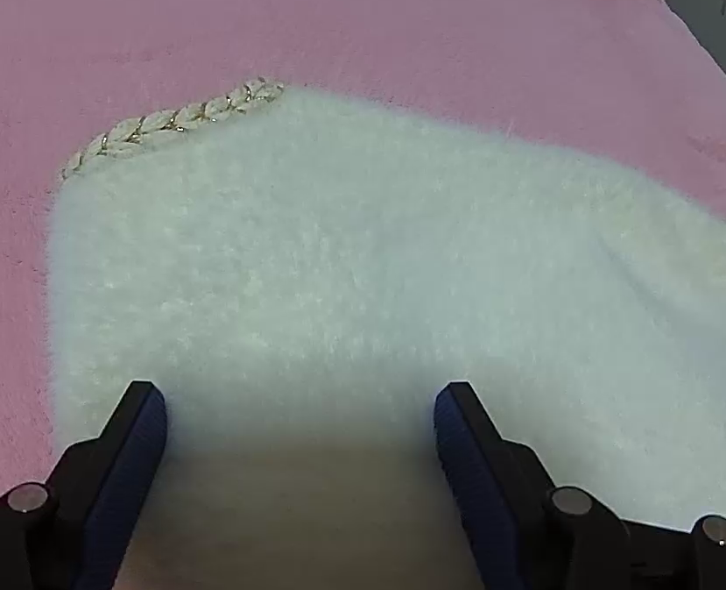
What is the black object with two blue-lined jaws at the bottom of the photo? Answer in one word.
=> gripper
I'm checking: the white fluffy garment at [382, 278] further than 30 cm from the camera? Reply YES or NO.
=> NO
Estimate depth: the surface at [679, 4].
=> 93.8 cm
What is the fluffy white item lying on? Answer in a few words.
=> a pink surface
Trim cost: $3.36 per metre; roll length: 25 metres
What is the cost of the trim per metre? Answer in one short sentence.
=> The trim costs $3.36 per metre.
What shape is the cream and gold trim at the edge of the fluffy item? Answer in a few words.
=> a long, narrow braid
How far is the surface at [348, 56] beyond the surface at [66, 491] as seen from the camera?
=> 16.6 cm
